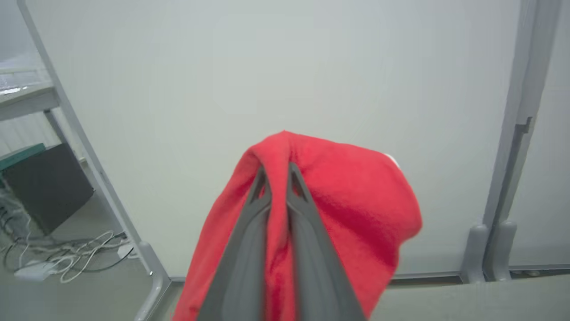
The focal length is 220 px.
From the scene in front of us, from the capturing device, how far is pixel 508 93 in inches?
15.89

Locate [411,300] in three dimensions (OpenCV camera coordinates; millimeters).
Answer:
(177, 208, 297)

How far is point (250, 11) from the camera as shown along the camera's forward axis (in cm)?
41.1

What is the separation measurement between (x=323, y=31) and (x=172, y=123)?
39.9cm

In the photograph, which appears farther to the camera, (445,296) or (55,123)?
(55,123)

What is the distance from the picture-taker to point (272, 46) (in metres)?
0.430

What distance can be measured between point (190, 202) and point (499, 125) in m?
0.757

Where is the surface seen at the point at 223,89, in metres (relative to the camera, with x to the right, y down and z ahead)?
(-0.136, -0.138, 0.477)

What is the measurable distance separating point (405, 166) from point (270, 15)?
422 mm

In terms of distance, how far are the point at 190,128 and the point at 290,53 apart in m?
0.292

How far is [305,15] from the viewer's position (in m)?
0.402

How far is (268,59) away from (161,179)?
0.435m

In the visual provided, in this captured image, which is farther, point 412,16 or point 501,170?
point 501,170

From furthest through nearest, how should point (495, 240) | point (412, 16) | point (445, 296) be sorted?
point (495, 240) > point (412, 16) > point (445, 296)

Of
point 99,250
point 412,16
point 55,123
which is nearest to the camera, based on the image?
point 412,16

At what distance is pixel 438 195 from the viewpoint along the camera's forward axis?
1.648 feet

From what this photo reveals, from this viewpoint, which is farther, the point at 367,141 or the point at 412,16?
the point at 367,141

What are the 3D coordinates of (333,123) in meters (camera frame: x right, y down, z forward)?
(0.104, -0.064, 0.473)

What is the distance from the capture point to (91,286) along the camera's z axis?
0.897 metres

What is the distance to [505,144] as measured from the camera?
0.441 m

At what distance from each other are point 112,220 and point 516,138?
6.094ft

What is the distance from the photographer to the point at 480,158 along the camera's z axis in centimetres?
45.8

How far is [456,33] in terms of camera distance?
0.380 metres
